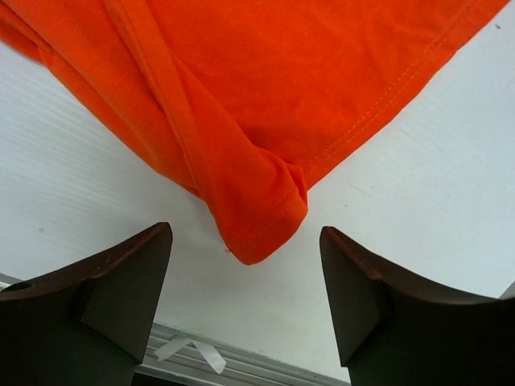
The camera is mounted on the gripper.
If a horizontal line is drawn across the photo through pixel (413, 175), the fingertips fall below it.
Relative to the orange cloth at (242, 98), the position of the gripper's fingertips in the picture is lower.
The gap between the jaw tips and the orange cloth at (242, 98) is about 3.3 in.
